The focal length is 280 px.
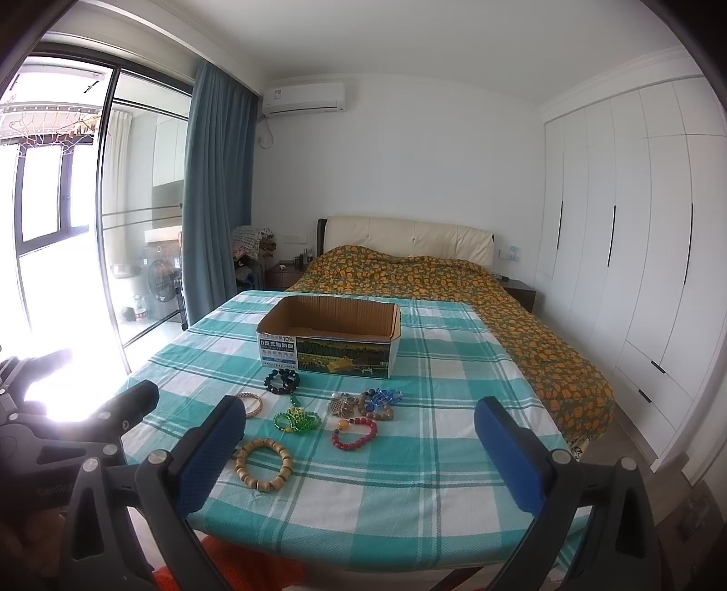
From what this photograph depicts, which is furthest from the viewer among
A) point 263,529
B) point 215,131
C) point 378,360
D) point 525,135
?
point 525,135

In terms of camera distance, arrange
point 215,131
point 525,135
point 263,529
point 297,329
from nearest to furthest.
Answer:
point 263,529, point 297,329, point 215,131, point 525,135

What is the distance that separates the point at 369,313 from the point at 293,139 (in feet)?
8.442

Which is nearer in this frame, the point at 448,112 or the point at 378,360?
the point at 378,360

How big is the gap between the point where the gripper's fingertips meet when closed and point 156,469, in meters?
0.095

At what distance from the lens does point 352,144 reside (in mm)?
2389

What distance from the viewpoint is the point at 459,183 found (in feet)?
7.963

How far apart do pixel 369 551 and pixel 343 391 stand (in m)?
0.311

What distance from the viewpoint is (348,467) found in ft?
1.116

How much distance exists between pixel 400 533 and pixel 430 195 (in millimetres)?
2752

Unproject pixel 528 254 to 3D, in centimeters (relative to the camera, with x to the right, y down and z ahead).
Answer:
(185.4, -65.4, 259.5)

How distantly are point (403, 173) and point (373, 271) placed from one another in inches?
42.05

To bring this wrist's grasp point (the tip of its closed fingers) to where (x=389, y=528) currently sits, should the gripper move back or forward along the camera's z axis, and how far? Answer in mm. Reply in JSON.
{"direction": "forward", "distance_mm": 120}

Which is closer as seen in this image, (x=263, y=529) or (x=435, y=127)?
(x=263, y=529)

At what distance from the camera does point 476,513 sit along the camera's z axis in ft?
0.849

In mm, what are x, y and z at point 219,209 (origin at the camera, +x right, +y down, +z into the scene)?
(-1083, -819, 1882)

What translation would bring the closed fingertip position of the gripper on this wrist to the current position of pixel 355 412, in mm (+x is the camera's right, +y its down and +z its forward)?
(-6, 127, 321)

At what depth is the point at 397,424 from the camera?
0.427m

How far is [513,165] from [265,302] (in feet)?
9.179

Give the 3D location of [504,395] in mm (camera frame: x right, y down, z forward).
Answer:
(291, 161, 485)

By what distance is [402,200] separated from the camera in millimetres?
2556

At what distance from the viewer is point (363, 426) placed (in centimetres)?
42.0

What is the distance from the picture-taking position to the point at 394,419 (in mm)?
438

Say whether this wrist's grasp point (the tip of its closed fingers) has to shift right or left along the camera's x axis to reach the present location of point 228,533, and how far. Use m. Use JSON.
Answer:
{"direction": "left", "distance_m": 0.151}

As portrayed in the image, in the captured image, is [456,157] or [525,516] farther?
[456,157]

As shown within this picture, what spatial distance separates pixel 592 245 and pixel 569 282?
1.526 feet

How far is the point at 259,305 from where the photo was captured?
35.49 inches
